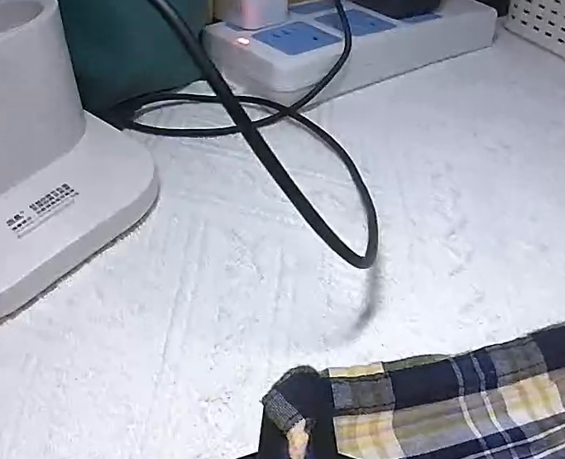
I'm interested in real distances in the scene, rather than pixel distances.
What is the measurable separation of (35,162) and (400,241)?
14.1cm

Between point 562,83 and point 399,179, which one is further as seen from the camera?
point 562,83

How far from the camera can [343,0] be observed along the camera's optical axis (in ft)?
0.920

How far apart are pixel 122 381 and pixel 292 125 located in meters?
0.140

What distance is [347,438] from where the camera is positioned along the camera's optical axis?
121 millimetres

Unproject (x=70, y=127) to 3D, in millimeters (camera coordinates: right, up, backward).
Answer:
(-85, 43, -192)

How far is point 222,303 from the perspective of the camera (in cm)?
15.6

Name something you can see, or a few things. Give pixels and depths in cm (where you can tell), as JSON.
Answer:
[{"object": "black cable", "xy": [275, 167]}, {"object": "white textured cover", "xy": [464, 204], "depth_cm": 19.4}, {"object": "white charging stand", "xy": [0, 155], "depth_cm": 16.5}, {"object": "power strip", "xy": [409, 52], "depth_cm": 26.7}]

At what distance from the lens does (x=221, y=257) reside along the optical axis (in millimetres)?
170

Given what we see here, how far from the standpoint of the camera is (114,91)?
8.76 inches

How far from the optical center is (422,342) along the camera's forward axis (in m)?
0.147

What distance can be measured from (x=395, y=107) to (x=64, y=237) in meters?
0.165

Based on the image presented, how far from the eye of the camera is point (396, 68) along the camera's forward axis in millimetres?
265

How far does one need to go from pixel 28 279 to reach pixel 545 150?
0.232 meters

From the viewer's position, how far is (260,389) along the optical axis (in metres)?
0.135

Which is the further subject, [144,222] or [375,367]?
[144,222]

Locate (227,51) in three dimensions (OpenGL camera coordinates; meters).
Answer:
(-0.027, 0.089, -0.243)

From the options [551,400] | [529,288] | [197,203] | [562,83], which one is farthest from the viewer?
[562,83]
